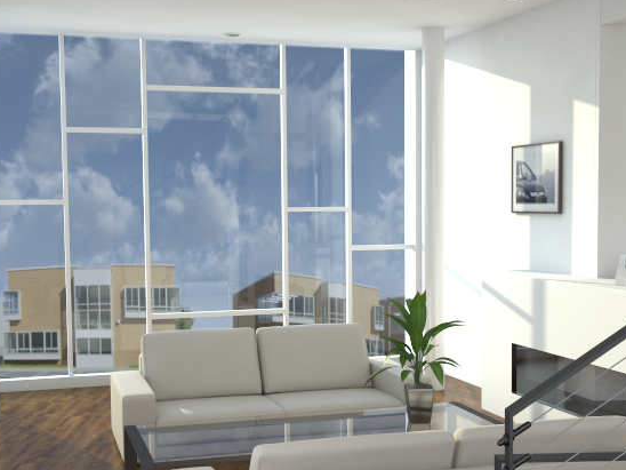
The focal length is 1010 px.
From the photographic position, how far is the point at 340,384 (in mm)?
5651

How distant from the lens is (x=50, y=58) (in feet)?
22.9

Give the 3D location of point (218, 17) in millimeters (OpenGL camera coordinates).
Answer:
(-578, 1334, -6327)

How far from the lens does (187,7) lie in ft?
19.7

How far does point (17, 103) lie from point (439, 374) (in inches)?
155

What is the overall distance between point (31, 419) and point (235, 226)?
82.9 inches

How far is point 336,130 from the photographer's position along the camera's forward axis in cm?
760

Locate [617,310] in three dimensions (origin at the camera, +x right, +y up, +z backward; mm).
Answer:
(1444, -357, -4745)

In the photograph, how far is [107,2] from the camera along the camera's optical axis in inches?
231

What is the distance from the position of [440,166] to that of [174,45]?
2085mm

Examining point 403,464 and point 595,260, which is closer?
point 403,464

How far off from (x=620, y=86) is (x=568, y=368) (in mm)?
3696

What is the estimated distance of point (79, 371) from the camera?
23.3 ft

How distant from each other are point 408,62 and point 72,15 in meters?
2.65

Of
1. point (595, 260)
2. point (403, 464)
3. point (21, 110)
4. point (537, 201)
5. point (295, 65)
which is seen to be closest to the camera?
point (403, 464)

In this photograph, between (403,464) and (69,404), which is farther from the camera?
(69,404)

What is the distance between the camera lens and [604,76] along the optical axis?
5.43 m

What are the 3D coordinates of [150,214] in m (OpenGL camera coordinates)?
(-1.15, 0.14, -7.21)

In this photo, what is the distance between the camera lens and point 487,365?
6.05 metres

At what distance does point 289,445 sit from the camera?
295 centimetres

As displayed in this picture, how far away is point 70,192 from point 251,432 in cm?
326

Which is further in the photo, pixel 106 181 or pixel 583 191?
pixel 106 181

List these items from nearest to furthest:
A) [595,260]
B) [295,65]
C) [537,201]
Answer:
1. [595,260]
2. [537,201]
3. [295,65]
